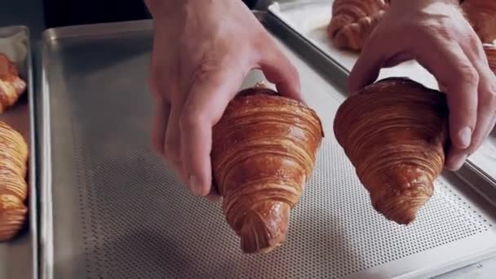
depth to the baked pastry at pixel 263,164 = 59.0 centimetres
